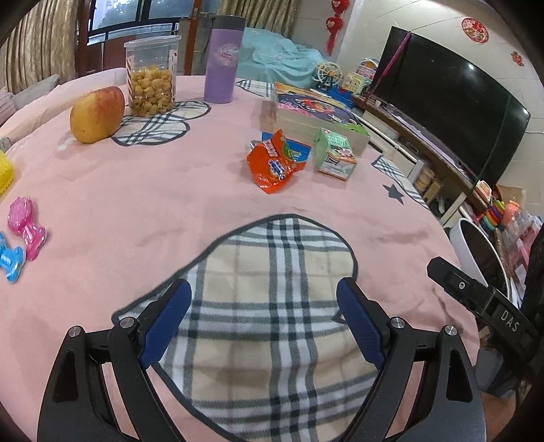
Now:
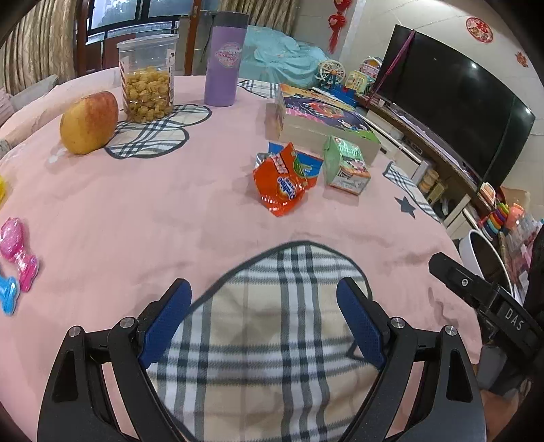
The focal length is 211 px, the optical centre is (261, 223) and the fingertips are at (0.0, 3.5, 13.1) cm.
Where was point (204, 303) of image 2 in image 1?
[198, 263]
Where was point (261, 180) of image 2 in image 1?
[254, 162]
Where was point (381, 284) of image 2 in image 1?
[367, 256]
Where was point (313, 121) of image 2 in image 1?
[304, 115]
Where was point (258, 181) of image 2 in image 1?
[251, 163]
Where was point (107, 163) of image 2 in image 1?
[113, 150]
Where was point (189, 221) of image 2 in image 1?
[187, 196]
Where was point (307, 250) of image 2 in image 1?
[295, 222]
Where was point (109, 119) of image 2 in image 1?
[116, 111]
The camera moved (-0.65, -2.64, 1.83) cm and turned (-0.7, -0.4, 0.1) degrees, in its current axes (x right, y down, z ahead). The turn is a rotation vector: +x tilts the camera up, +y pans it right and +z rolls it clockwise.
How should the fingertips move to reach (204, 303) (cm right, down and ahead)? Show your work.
In image 1: (198, 263)
Lens distortion: too large to triangulate
Estimated depth ≈ 13.0 cm
Right of the camera ≈ -3.8 cm
Down from the camera ≈ 5.3 cm
From the fingertips = (right, down, depth) - fingertips = (-3.8, 5.3, 13.0) - (0.0, 3.5, 13.1) = (-3.8, 1.8, -0.1) cm
Between the fingers? maybe
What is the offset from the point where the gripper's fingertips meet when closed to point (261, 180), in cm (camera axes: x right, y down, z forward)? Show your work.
In image 1: (254, 162)
Lens distortion: too large to triangulate
Estimated depth ≈ 19.2 cm
Right of the camera = (x - centre x) · depth / focal length = (261 - 261) · 19.2 / 211 = 0.0 cm
Down from the camera = (y - centre y) · depth / focal length = (180 - 223) · 19.2 / 211 = -3.9 cm
From the fingertips = (right, down, depth) - fingertips = (0.0, -3.9, 19.2) - (0.0, 3.5, 13.1) = (0.0, -7.4, 6.1) cm
Between the fingers? no
